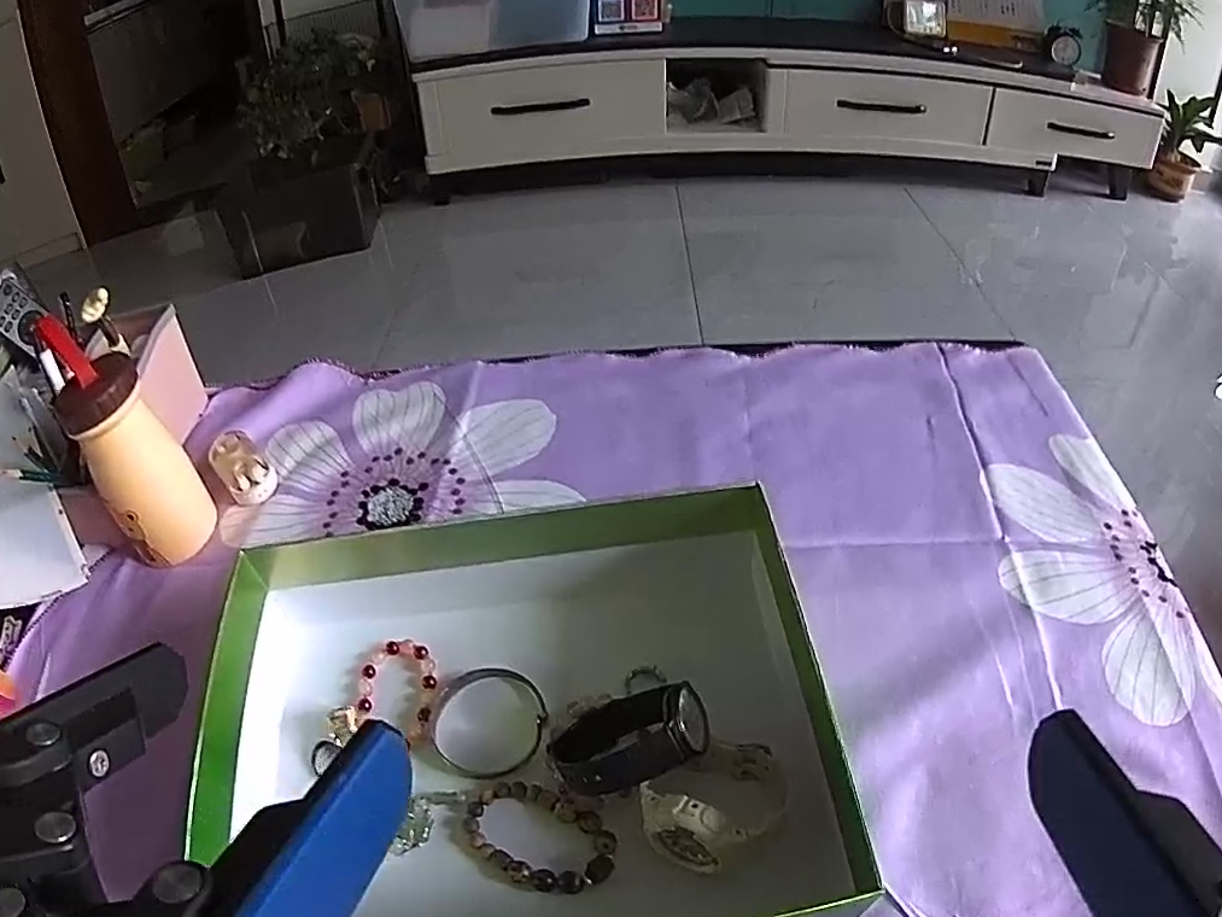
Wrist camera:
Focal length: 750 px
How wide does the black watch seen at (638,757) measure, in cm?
7.0 cm

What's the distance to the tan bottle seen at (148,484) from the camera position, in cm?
36.5 cm

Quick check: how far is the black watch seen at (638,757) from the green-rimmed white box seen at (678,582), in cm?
12.7 cm

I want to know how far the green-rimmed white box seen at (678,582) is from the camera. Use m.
0.406 m

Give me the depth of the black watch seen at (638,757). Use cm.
29.6 cm

